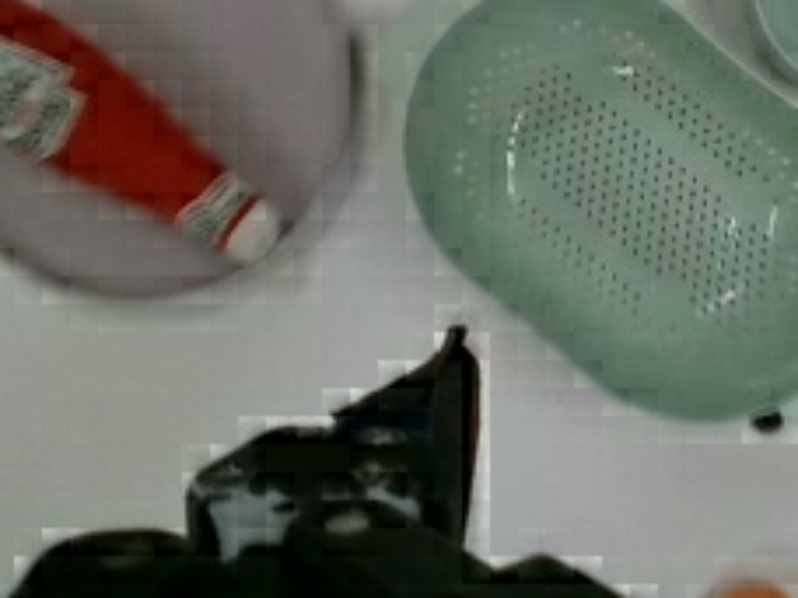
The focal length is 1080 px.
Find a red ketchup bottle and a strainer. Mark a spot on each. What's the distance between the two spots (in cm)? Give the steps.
Red ketchup bottle: at (15, 71), depth ≈ 51.4 cm
Strainer: at (645, 201), depth ≈ 55.3 cm
Offset across the image ≈ 31.0 cm
Depth offset = 55.3 − 51.4 = 3.9 cm
Straight-line distance = √(offset across the image² + depth offset²) = √(31.0² + 3.9²) = 31.2 cm
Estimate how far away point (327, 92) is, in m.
0.60
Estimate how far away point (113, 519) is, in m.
0.61
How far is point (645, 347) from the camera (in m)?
0.56
